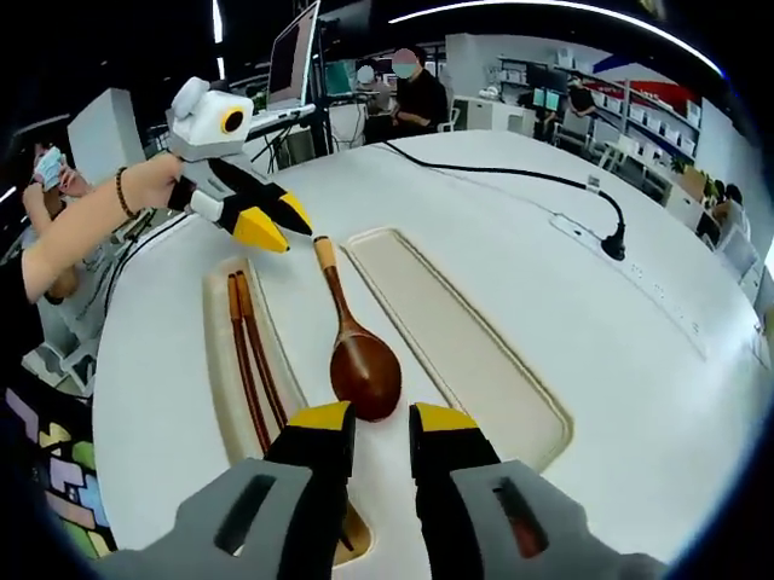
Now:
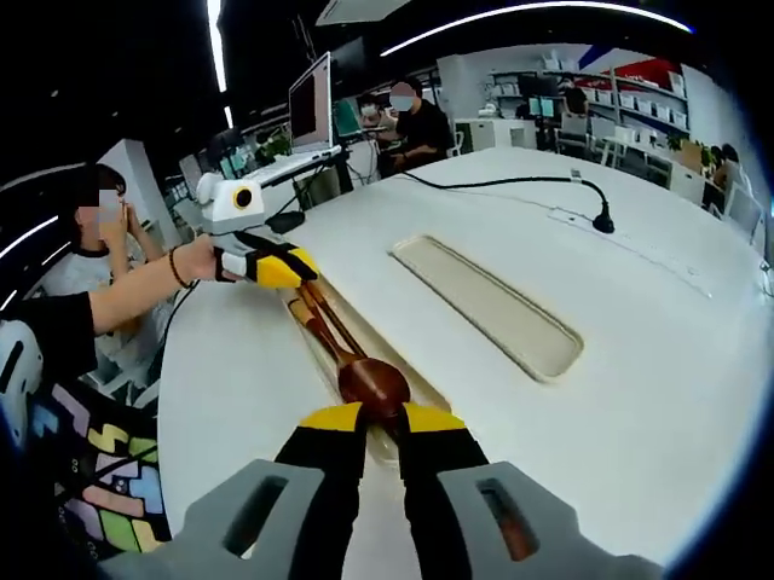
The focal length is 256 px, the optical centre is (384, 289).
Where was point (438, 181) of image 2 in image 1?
[422, 157]
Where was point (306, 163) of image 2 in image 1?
[273, 121]
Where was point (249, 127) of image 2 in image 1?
[241, 80]
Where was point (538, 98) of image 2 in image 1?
[544, 90]
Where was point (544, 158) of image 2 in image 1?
[546, 152]
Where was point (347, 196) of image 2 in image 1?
[315, 162]
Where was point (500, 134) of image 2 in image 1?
[497, 118]
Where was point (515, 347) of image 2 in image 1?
[484, 426]
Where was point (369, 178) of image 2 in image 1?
[352, 142]
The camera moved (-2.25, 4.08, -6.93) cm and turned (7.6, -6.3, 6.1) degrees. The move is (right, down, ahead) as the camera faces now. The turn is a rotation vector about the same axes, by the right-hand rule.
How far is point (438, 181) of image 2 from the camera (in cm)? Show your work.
Same point in image 1: (422, 157)
Lens distortion: too large to triangulate
Depth ≈ 53.3 cm
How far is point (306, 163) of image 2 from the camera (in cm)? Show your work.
Same point in image 1: (273, 121)
Lens distortion: too large to triangulate
Depth ≈ 47.9 cm
